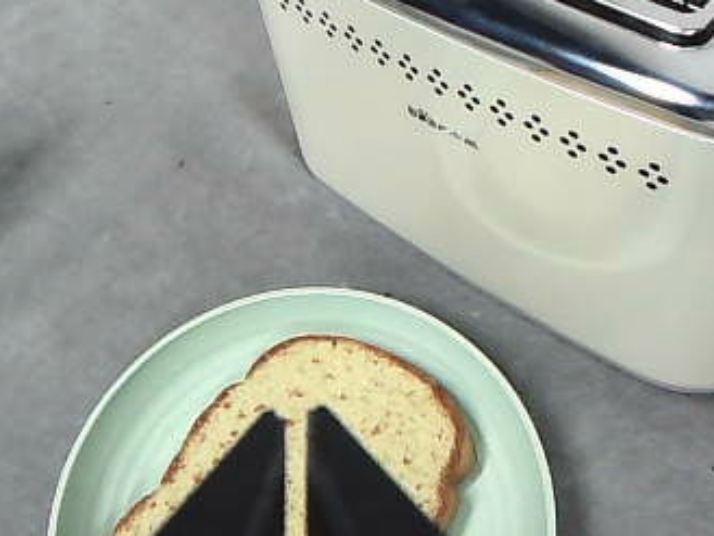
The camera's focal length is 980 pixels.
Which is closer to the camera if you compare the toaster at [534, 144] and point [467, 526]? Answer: The toaster at [534, 144] is closer to the camera.
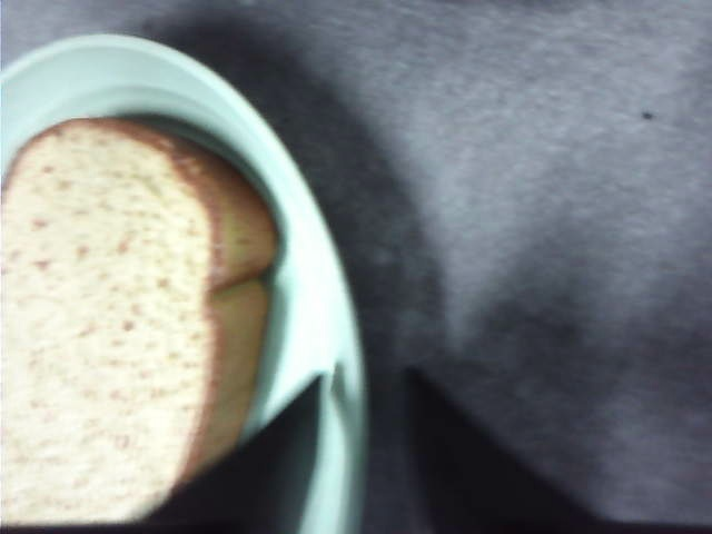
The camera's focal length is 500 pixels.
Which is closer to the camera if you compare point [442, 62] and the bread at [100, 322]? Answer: Point [442, 62] is closer to the camera.
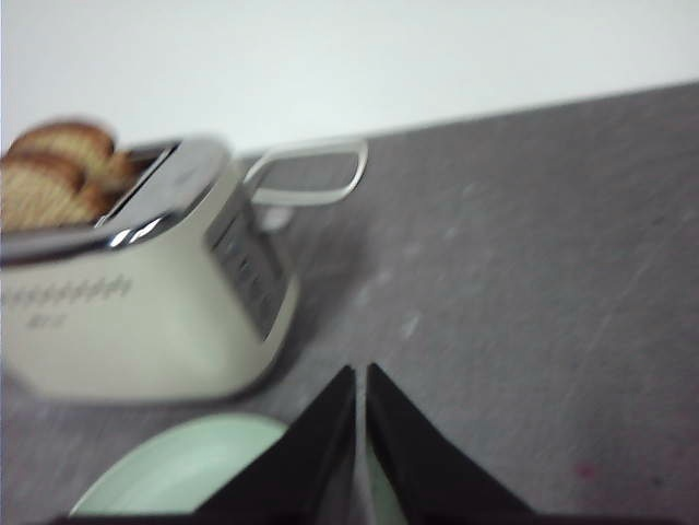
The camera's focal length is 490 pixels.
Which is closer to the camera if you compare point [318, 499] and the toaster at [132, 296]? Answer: Point [318, 499] is closer to the camera.
